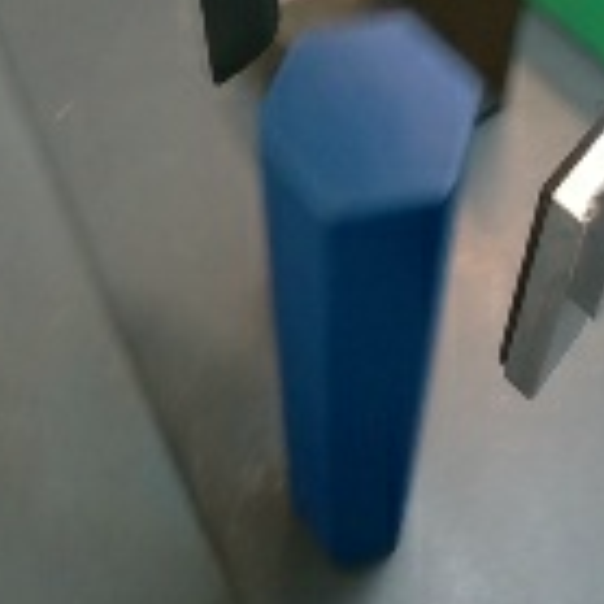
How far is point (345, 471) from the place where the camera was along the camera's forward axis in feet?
0.68

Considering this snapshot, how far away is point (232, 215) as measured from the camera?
0.34m

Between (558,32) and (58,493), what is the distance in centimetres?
33.1

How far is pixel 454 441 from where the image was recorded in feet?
0.91

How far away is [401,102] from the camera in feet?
0.49

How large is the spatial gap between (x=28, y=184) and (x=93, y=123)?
6.0 centimetres

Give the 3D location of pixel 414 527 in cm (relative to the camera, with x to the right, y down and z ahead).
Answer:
(4.4, 6.6, 26.2)

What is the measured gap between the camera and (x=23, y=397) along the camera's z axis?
0.24 m

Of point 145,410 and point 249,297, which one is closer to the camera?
point 145,410

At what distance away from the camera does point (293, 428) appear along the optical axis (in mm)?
217

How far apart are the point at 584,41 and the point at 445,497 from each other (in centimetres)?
23.4

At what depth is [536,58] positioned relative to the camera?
0.38 metres

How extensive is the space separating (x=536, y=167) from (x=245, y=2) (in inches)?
9.27

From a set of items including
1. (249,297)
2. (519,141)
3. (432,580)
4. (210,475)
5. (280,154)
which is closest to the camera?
(280,154)

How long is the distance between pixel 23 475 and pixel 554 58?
321 mm

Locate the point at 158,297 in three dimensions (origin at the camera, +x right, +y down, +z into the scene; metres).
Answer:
(-0.066, -0.001, 0.318)

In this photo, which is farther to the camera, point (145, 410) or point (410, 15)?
point (410, 15)

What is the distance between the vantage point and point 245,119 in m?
0.37

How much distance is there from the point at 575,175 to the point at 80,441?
0.19 metres

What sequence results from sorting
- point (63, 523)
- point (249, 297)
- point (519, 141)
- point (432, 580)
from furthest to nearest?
point (519, 141) → point (249, 297) → point (432, 580) → point (63, 523)

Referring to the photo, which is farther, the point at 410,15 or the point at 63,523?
the point at 410,15

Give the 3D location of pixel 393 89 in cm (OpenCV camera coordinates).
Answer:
(2.1, -3.6, 15.2)

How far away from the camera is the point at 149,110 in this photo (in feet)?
1.23
